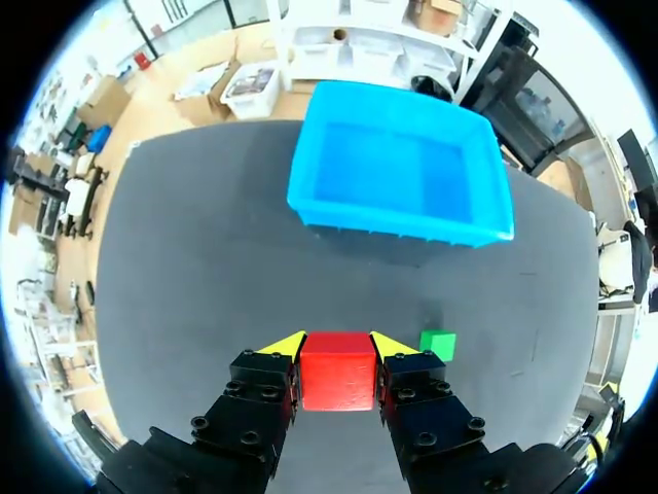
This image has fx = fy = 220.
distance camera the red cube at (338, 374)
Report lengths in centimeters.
roughly 8.8cm
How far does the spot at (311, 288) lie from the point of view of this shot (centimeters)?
roughly 22.5cm
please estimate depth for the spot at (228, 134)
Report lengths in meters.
roughly 0.255m
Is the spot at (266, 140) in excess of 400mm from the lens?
no
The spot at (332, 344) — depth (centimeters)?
roughly 9.9cm
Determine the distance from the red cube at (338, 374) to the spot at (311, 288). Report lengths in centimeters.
roughly 14.1cm
